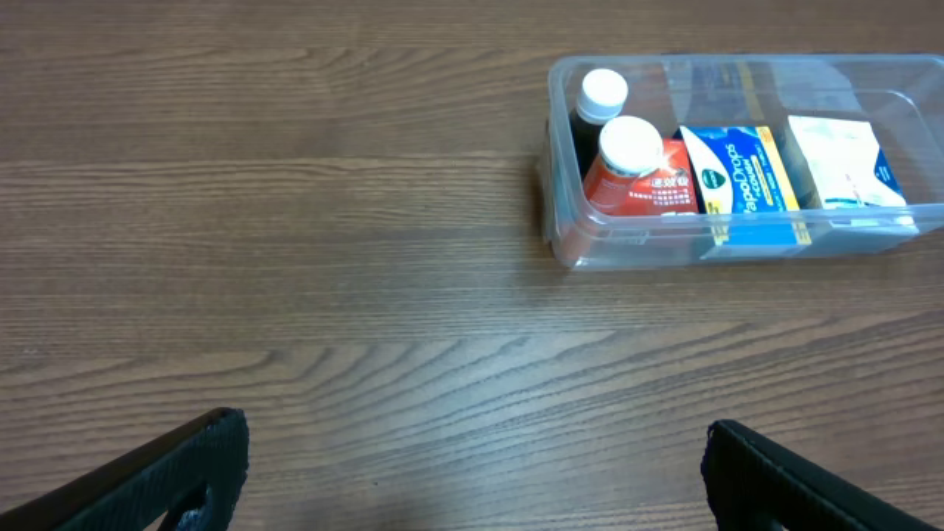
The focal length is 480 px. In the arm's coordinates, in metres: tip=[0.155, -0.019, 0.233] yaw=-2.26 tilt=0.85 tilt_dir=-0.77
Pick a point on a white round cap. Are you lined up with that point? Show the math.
White round cap: at (605, 89)
Going straight down, the gripper lands at: (438, 456)
Error right in the image ~ 0.094 m
Error up in the image ~ 0.213 m
Image right, in the arm's axes = (cos(yaw), sin(yaw)) = (cos(-2.26), sin(-2.26)) = (-0.636, -0.772)
Image up, in the arm's axes = (-sin(yaw), cos(yaw)) = (0.772, -0.636)
Move = error right * image right + error up * image up = 0.094 * (-0.636, -0.772) + 0.213 * (0.772, -0.636) = (0.105, -0.208) m
Goal = tip + move = (0.155, -0.019) + (0.105, -0.208) = (0.260, -0.227) m
Length of the move = sqrt(0.105**2 + (-0.208)**2) = 0.233 m
Lined up (within 0.02 m)? 0.233 >= 0.02, so no
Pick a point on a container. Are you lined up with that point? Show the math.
Container: at (689, 89)
Going straight down, the gripper lands at: (438, 456)
Error right in the image ~ 0.180 m
Error up in the image ~ 0.261 m
Image right, in the arm's axes = (cos(yaw), sin(yaw)) = (cos(-2.26), sin(-2.26)) = (-0.636, -0.772)
Image up, in the arm's axes = (-sin(yaw), cos(yaw)) = (0.772, -0.636)
Move = error right * image right + error up * image up = 0.180 * (-0.636, -0.772) + 0.261 * (0.772, -0.636) = (0.087, -0.305) m
Goal = tip + move = (0.155, -0.019) + (0.087, -0.305) = (0.242, -0.324) m
Length of the move = sqrt(0.087**2 + (-0.305)**2) = 0.317 m
Lined up (within 0.02 m)? 0.317 >= 0.02, so no
